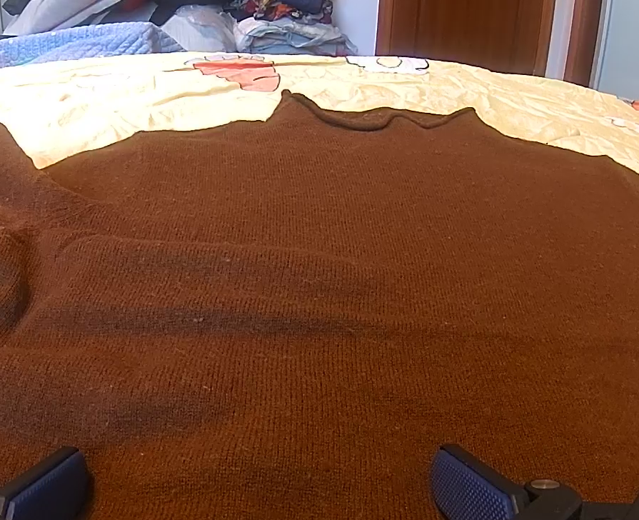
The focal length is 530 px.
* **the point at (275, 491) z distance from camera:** 13 centimeters.
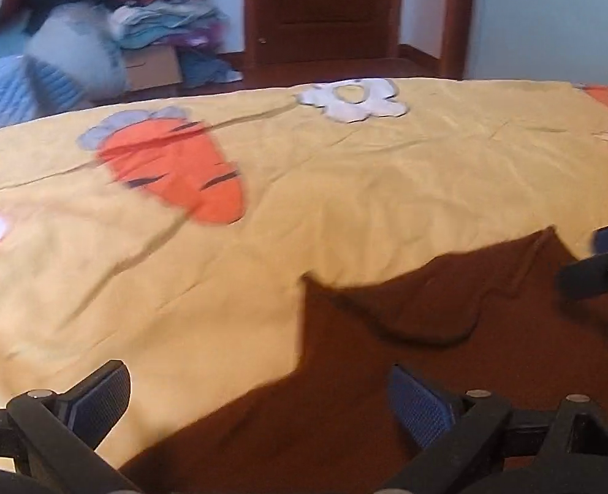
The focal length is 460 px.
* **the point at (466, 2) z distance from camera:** 116 centimeters.
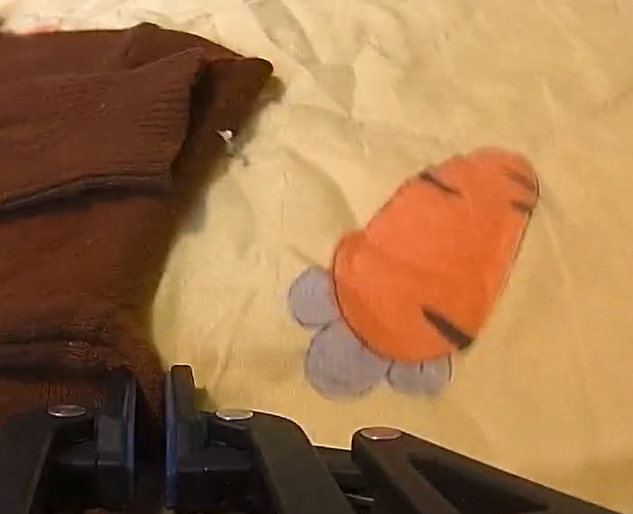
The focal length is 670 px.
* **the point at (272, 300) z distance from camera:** 17 centimeters.
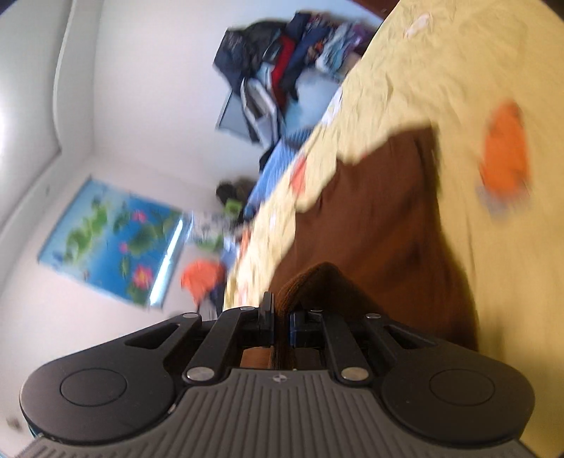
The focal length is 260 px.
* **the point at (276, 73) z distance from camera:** 159 centimeters.
